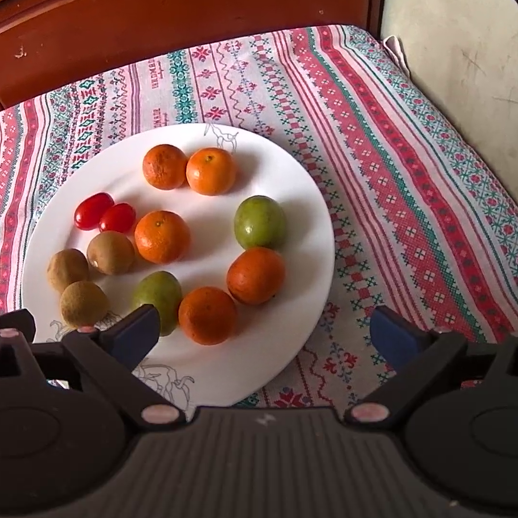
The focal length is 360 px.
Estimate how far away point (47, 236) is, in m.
0.218
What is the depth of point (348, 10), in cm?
31.9
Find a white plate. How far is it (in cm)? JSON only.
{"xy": [193, 376], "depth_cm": 16.8}
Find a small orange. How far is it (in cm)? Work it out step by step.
Pixel: (162, 233)
Edge pixels: (162, 210), (162, 264)
Size in pixels = 264 - 210 = 54 px
True size ≈ 3.0 cm
Depth = focal length · true size / size in pixels = 360 · 3.0 / 54 = 20.0 cm
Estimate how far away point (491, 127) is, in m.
0.221
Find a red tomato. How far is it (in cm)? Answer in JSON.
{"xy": [90, 211], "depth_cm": 21.6}
